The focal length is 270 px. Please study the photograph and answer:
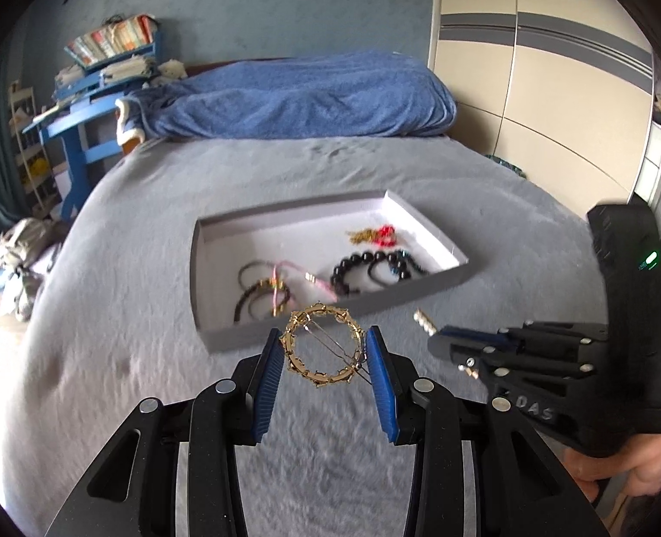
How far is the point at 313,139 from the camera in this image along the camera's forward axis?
840mm

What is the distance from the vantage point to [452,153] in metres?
0.821

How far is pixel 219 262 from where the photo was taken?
0.304m

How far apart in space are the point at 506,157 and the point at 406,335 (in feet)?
5.112

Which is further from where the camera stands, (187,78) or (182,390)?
(187,78)

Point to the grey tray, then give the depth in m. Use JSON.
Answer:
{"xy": [222, 335], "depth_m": 0.197}

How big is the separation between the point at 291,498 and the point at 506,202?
0.673 m

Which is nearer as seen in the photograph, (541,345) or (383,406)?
(383,406)

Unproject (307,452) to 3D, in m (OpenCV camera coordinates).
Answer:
(-0.016, 0.130, 0.155)

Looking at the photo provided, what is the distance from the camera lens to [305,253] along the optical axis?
0.326 m

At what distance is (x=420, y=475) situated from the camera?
4.6 centimetres

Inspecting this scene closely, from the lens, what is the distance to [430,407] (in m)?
0.066

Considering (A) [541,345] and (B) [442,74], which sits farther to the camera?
(B) [442,74]

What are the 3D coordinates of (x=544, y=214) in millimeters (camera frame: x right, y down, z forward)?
(534, -135, 496)

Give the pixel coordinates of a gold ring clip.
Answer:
(323, 351)

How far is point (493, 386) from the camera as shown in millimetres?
101

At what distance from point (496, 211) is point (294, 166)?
450 millimetres

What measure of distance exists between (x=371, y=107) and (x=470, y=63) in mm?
1119

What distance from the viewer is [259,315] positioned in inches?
9.73
